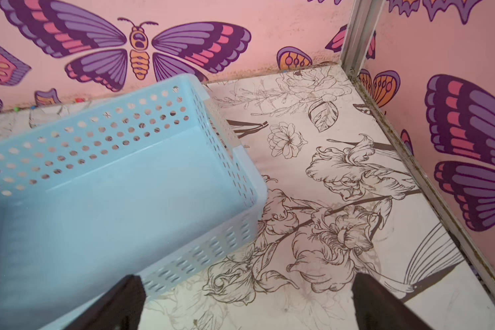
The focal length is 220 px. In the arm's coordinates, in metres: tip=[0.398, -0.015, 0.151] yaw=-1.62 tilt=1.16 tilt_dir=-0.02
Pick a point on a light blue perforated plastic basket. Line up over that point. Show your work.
Light blue perforated plastic basket: at (120, 191)
Going straight down, the gripper lands at: (258, 327)
Offset right in the picture ≈ -0.179 m
Offset up in the picture ≈ 0.137 m
Picture right, in the arm's axes = (cos(yaw), sin(yaw)) = (cos(-1.62), sin(-1.62)) = (-0.049, -0.999)
Picture up, in the arm's axes = (-sin(yaw), cos(yaw)) = (0.999, -0.049)
Move = offset right × picture right + offset up × picture up = -0.179 × (-0.049, -0.999) + 0.137 × (0.999, -0.049) = (0.146, 0.172) m
Target = tip + move = (0.398, -0.015) + (0.146, 0.172) = (0.544, 0.157) m
Length of the move = √(0.146² + 0.172²) = 0.226 m
Lined up before the move (within 0.02 m)? 0.226 ≥ 0.02, so no
